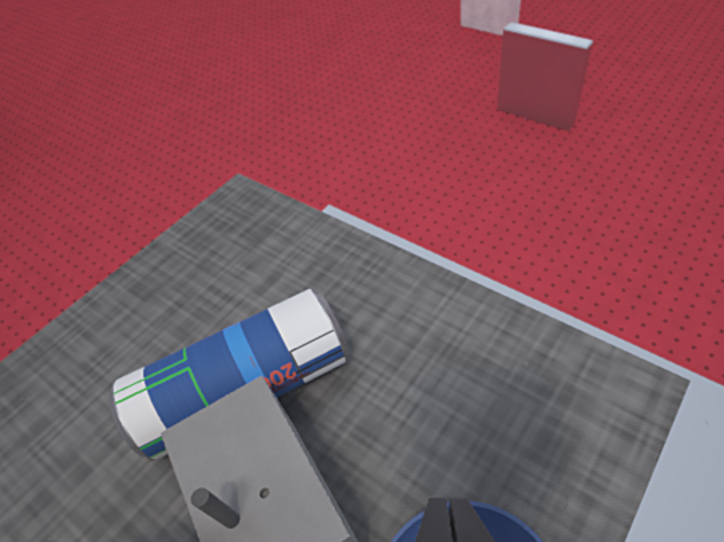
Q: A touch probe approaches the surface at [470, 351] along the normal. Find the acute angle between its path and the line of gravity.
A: 0 deg
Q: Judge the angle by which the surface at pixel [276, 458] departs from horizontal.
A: 0 deg
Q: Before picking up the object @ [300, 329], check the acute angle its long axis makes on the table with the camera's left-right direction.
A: 27 deg
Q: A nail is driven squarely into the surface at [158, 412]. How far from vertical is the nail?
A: 40 deg
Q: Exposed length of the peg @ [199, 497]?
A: 4 centimetres
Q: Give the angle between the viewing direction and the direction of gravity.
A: 41 deg
